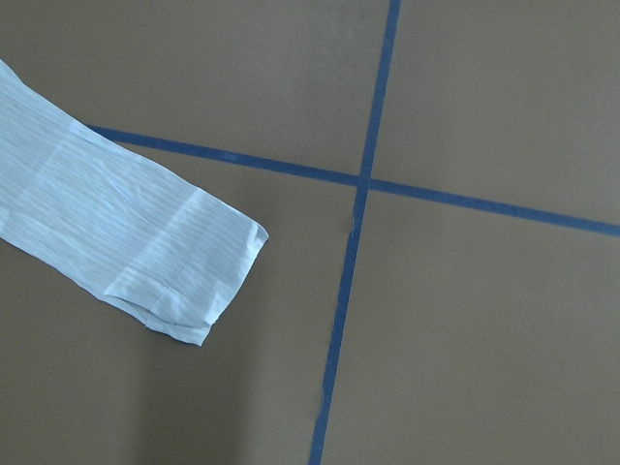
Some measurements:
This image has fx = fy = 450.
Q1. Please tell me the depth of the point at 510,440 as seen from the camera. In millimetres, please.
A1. The point at 510,440 sits 380 mm from the camera.

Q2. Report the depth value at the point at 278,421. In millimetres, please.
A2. Relative to the camera, the point at 278,421 sits at a depth of 375 mm.

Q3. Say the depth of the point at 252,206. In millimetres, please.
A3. Measured from the camera, the point at 252,206 is 393 mm away.

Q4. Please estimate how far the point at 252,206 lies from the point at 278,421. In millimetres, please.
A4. From the point at 252,206 to the point at 278,421 it is 184 mm.

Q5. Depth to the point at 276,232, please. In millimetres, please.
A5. Along the camera's viewing axis, the point at 276,232 is 392 mm out.

